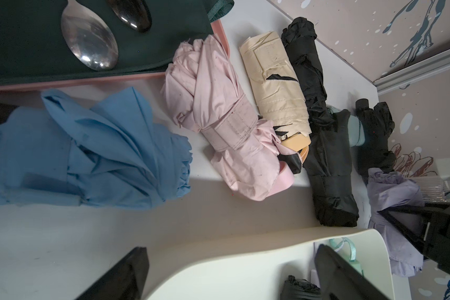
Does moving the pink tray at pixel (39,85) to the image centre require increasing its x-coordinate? yes
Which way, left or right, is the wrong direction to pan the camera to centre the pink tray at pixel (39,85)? right
